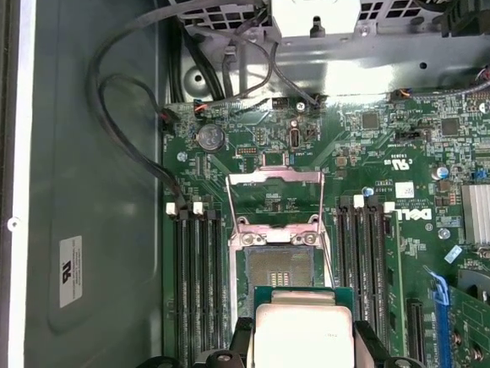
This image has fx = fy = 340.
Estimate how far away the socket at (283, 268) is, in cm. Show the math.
Physical size ≈ 5.1 cm
Endpoints: (245, 271), (313, 266)
Size in pixels = √((313 − 245)² + (271 − 266)²) = 68 px
Distance = focal length × physical size ÷ size in pixels = 340 × 5.1 ÷ 68 = 25.5 cm
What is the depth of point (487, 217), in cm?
23.1
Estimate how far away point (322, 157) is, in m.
0.256
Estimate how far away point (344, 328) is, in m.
0.145
